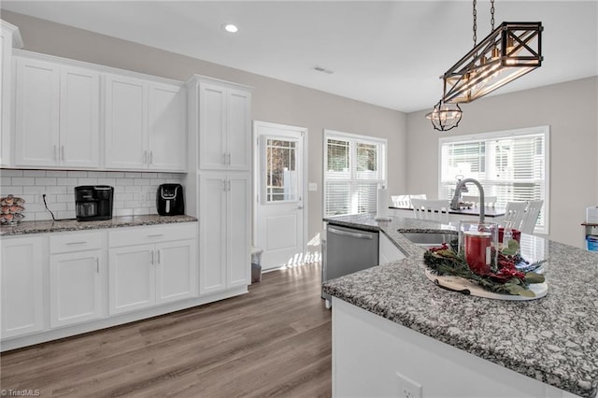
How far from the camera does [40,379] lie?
2053 mm

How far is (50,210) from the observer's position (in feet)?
9.68

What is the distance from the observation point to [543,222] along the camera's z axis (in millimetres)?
4836

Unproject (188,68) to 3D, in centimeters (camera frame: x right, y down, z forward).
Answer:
(-131, -154, 374)

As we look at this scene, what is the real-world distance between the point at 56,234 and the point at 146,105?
142 centimetres

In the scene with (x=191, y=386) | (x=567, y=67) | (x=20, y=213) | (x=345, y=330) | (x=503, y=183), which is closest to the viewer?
(x=345, y=330)

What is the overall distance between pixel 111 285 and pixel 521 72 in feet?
10.9

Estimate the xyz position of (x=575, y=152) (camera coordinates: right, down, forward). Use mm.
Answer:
(3898, -653, 4480)

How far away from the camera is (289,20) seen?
2.91 meters

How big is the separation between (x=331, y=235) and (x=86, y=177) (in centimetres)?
246

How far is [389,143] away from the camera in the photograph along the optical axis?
6.22m

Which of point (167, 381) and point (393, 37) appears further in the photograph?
point (393, 37)

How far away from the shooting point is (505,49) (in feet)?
4.86

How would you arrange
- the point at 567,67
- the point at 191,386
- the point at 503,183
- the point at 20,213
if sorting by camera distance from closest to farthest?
1. the point at 191,386
2. the point at 20,213
3. the point at 567,67
4. the point at 503,183

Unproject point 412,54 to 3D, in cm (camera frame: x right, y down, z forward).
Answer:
(131, -166, 365)

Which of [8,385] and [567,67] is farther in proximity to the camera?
[567,67]

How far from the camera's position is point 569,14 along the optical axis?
280 cm

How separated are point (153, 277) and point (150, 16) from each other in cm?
239

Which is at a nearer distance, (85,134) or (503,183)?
(85,134)

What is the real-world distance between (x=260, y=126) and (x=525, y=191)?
4.28 m

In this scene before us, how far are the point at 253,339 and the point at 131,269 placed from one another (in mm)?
1275

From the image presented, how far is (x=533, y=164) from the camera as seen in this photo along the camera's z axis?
4.94 meters

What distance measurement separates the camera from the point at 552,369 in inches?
23.8
